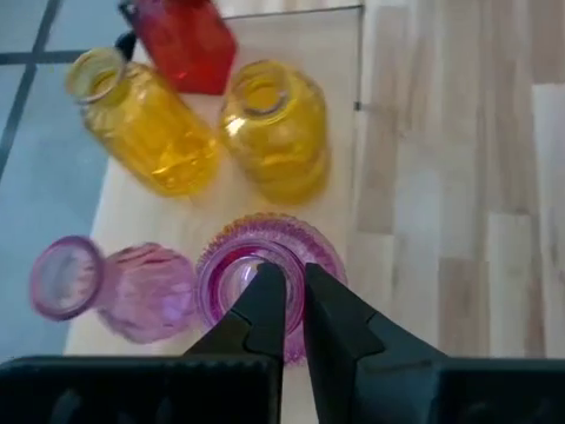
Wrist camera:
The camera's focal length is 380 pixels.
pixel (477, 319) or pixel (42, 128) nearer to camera pixel (477, 319)
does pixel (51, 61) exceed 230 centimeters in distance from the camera no
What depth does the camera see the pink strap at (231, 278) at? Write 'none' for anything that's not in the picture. none
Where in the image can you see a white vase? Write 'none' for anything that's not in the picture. none
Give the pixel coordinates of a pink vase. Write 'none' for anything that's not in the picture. (100, 289)
